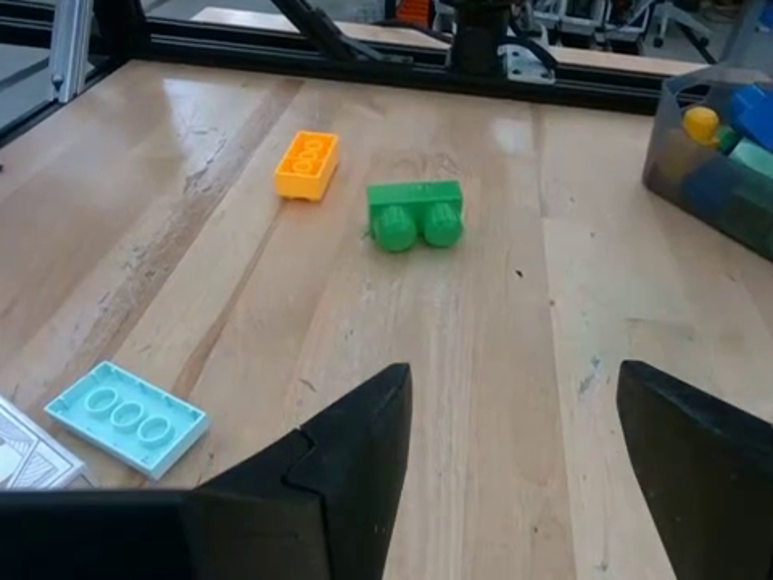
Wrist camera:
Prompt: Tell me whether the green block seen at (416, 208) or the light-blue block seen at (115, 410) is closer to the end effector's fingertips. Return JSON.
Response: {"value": "light-blue block"}

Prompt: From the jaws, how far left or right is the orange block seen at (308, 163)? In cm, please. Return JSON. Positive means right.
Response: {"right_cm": -12.4}

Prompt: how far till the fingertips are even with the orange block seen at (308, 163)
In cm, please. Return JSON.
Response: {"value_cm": 29.5}

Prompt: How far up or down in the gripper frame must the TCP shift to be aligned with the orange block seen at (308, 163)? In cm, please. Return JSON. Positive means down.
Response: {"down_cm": -1.1}

